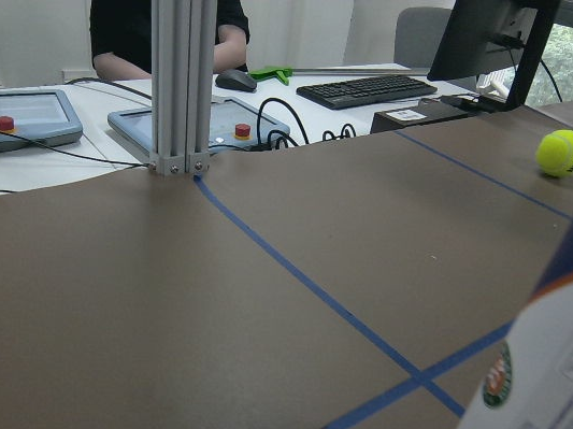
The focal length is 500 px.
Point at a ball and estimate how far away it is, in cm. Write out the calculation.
Pixel: (562, 149)
Opposite edges: (552, 132), (571, 172)
Span in pixels = √((571 - 552)² + (172 - 132)²) = 44 px
True span ≈ 6.4 cm
Distance from the camera = focal length × true span / span in pixels = 500 × 6.4 / 44 = 72.7 cm
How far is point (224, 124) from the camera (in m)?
0.97
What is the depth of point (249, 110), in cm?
105.4
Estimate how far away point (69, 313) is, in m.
0.39
